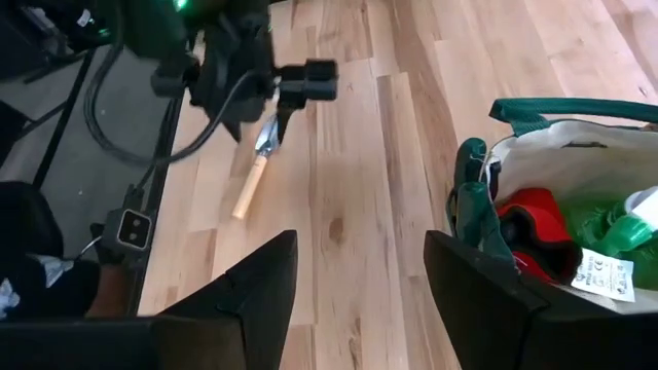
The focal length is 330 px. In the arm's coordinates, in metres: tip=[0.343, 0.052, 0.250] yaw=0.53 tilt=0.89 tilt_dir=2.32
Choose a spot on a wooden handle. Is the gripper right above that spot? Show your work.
Wooden handle: at (248, 191)
Spot straight below the gripper: (414, 327)
Offset right in the picture: about -0.184 m
Offset up in the picture: about 0.158 m
Picture right, in the arm's axes = (cos(yaw), sin(yaw)) = (cos(0.53), sin(0.53)) = (0.863, 0.506)
Picture up, in the arm's axes = (-sin(yaw), cos(yaw)) = (-0.506, 0.863)
Move = offset right * picture right + offset up * picture up = -0.184 * (0.863, 0.506) + 0.158 * (-0.506, 0.863) = (-0.239, 0.043) m
Target = tip + move = (0.343, 0.052) + (-0.239, 0.043) = (0.104, 0.095) m
Distance to move = sqrt((-0.239)^2 + 0.043^2) = 0.243 m
Lined up (within 0.02 m)? 0.243 >= 0.02, so no
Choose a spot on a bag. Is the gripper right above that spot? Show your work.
Bag: at (581, 158)
Spot straight below the gripper: (414, 327)
Offset right in the picture: about 0.146 m
Offset up in the picture: about 0.106 m
Picture right, in the arm's axes = (cos(yaw), sin(yaw)) = (cos(0.53), sin(0.53)) = (0.863, 0.506)
Picture up, in the arm's axes = (-sin(yaw), cos(yaw)) = (-0.506, 0.863)
Move = offset right * picture right + offset up * picture up = 0.146 * (0.863, 0.506) + 0.106 * (-0.506, 0.863) = (0.072, 0.165) m
Target = tip + move = (0.343, 0.052) + (0.072, 0.165) = (0.415, 0.217) m
Distance to move = sqrt(0.072^2 + 0.165^2) = 0.180 m
Lined up (within 0.02 m)? 0.180 >= 0.02, so no
